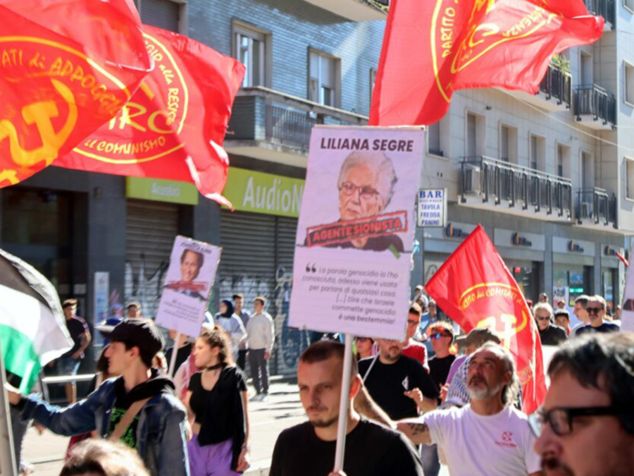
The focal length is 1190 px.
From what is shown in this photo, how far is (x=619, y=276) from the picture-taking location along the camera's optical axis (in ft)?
147

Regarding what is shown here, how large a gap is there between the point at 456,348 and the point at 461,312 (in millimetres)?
1352

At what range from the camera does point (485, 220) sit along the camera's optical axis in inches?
1319

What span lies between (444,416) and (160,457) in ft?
5.10

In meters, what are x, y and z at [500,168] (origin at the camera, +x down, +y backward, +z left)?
(-1.97, -33.57, -5.18)

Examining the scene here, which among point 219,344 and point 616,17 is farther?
point 616,17

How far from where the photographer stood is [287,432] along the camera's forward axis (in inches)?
189

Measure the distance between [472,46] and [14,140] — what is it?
4058mm

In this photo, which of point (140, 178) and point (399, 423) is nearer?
point (399, 423)

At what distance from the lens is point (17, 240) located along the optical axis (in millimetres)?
18013

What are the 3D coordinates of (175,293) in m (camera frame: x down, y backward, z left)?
(0.50, -10.92, 1.30)

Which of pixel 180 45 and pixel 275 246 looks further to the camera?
pixel 275 246

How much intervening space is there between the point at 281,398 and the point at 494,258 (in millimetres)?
10047

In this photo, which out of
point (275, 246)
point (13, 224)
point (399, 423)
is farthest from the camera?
point (275, 246)

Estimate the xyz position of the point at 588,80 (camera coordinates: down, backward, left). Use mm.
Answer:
(-5551, -41849, -9554)

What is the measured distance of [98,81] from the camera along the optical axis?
6.53 meters

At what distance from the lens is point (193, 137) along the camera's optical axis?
855 centimetres

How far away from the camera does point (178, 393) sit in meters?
10.0

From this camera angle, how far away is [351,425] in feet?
15.6

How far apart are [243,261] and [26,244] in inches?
242

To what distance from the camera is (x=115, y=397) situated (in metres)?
5.86

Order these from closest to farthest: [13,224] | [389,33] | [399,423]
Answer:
[399,423] → [389,33] → [13,224]

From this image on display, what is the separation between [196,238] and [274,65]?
4472 mm
